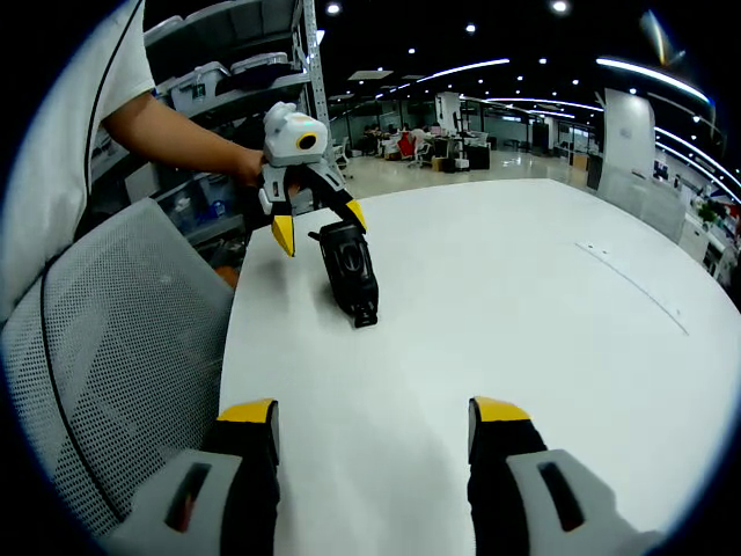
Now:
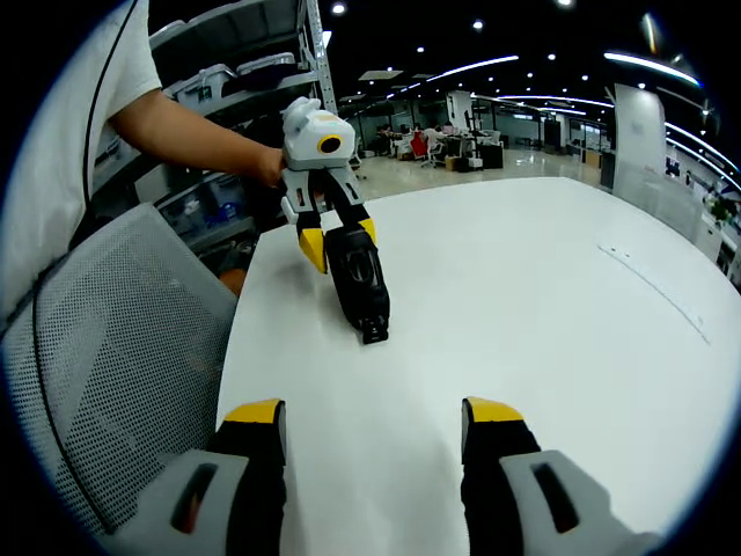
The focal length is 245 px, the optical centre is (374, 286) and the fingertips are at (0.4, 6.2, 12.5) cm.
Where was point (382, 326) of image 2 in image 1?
[372, 311]
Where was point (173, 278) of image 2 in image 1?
[173, 271]
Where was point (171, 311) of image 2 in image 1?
[170, 304]
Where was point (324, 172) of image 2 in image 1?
[304, 167]
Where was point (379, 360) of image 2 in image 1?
[369, 342]
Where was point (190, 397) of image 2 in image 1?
[190, 388]
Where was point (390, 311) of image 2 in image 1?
[379, 297]
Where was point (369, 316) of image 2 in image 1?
[360, 303]
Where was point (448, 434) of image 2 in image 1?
[439, 426]
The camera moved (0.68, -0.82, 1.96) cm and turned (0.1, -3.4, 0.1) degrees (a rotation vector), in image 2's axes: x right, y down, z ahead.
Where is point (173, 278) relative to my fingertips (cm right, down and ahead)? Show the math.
Match in image 1: (173, 271)
Lens distortion: too large to triangulate
Depth by eye: about 21.7 cm
Right of the camera: about -23.8 cm
Down from the camera: about -0.9 cm
Offset = (right, down, depth) - fingertips = (-23.8, -0.9, 21.7) - (0.4, 6.2, 12.5) = (-24.2, -7.1, 9.2) cm
Between the fingers? no
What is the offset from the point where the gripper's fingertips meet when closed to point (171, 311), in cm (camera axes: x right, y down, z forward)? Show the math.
Match in image 1: (170, 304)
Lens distortion: too large to triangulate
Depth by eye: about 19.9 cm
Right of the camera: about -22.2 cm
Down from the camera: about 2.7 cm
Offset = (right, down, depth) - fingertips = (-22.2, 2.7, 19.9) - (0.4, 6.2, 12.5) = (-22.6, -3.5, 7.4) cm
Between the fingers? no
